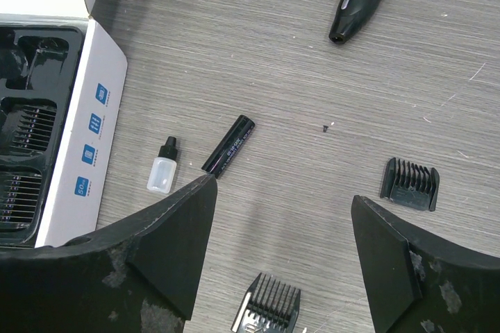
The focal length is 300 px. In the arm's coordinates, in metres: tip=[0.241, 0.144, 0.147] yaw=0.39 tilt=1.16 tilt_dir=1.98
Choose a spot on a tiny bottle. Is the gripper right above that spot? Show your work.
Tiny bottle: pixel (163, 169)
Spot straight below the gripper: (287, 225)
Gap right in the picture ≈ -0.115 m
Gap up in the picture ≈ 0.049 m
Picture right, in the arm's axes = (cos(yaw), sin(yaw)) = (cos(0.39), sin(0.39)) = (0.925, 0.380)
Picture up, in the arm's axes = (-sin(yaw), cos(yaw)) = (-0.380, 0.925)
Move = gap right × picture right + gap up × picture up = -0.115 × (0.925, 0.380) + 0.049 × (-0.380, 0.925) = (-0.125, 0.002) m
Goal = tip + move = (0.241, 0.144) + (-0.125, 0.002) = (0.116, 0.146) m
Length of the move = √((-0.125)² + 0.002²) = 0.125 m
Lined up (within 0.02 m)? 0.125 ≥ 0.02, so no
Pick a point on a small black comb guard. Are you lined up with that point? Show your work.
Small black comb guard: pixel (411, 183)
Spot straight below the gripper: (287, 225)
Gap right in the picture ≈ 0.115 m
Gap up in the picture ≈ 0.037 m
Picture right, in the arm's axes = (cos(yaw), sin(yaw)) = (cos(0.39), sin(0.39)) = (0.925, 0.380)
Picture up, in the arm's axes = (-sin(yaw), cos(yaw)) = (-0.380, 0.925)
Move = gap right × picture right + gap up × picture up = 0.115 × (0.925, 0.380) + 0.037 × (-0.380, 0.925) = (0.092, 0.078) m
Goal = tip + move = (0.241, 0.144) + (0.092, 0.078) = (0.333, 0.222) m
Length of the move = √(0.092² + 0.078²) = 0.121 m
Lined up (within 0.02 m)? 0.121 ≥ 0.02, so no
